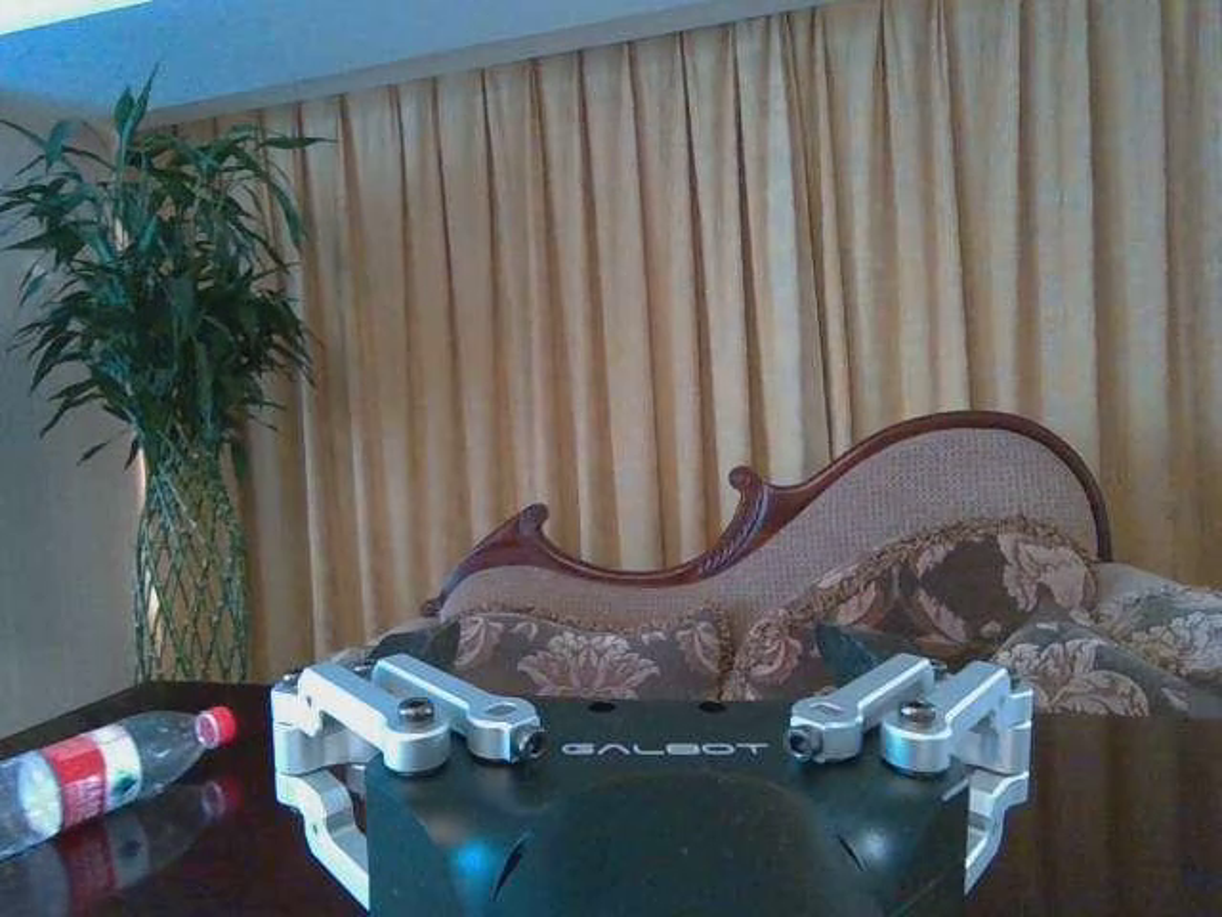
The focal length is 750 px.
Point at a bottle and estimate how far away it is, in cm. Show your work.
Pixel: (98, 768)
Edge pixels: (93, 730), (125, 806)
Size in pixels = sqrt((125 - 93)^2 + (806 - 730)^2) = 82 px
Real size ≈ 6.6 cm
Distance = focal length * real size / size in pixels = 750 * 6.6 / 82 = 60.4 cm
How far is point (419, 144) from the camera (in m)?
2.634
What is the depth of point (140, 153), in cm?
212.3
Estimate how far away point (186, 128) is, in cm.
281.6
